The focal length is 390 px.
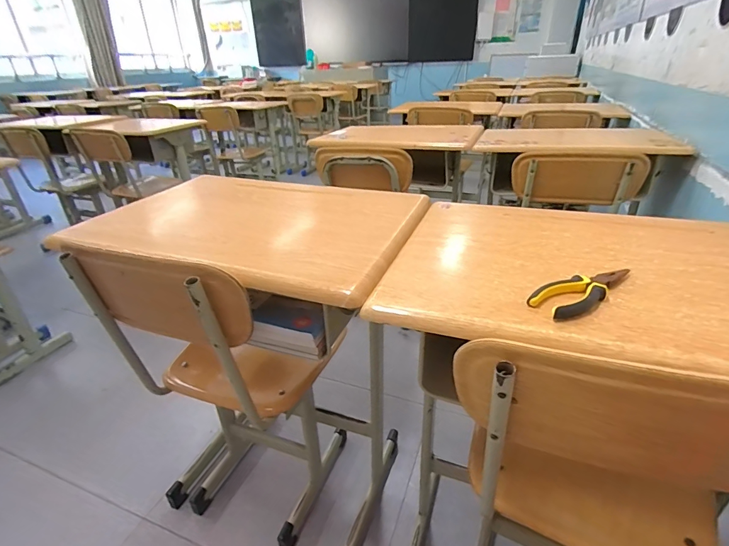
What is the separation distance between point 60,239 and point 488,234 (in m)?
0.694

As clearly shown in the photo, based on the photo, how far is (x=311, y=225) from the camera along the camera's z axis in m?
0.690

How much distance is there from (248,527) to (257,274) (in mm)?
791

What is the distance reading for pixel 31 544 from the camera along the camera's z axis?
38.38 inches

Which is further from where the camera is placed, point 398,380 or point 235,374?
point 398,380

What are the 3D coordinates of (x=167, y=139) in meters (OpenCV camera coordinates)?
(-1.086, -0.738, 2.137)

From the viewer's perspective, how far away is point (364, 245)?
0.603 meters

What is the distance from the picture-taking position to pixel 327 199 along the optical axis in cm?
83.4

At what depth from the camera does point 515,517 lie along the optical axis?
1.928 feet

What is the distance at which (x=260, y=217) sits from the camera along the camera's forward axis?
0.745m

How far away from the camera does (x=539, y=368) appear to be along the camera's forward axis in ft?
1.210

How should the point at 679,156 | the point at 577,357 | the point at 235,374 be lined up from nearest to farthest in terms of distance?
the point at 577,357
the point at 235,374
the point at 679,156

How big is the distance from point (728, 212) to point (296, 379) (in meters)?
1.044

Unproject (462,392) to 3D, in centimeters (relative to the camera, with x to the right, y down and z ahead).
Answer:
(11.3, 13.7, 44.5)

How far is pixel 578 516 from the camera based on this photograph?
56.9 cm

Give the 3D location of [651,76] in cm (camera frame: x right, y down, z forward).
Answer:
(118.9, -81.5, 160.5)

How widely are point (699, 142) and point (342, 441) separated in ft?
4.454

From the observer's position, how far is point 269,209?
31.57 inches

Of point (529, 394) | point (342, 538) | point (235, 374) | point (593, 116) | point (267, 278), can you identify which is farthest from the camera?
point (593, 116)

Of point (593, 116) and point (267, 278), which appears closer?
point (267, 278)

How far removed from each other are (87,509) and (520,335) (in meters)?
1.257

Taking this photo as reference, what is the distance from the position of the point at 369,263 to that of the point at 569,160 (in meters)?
0.879
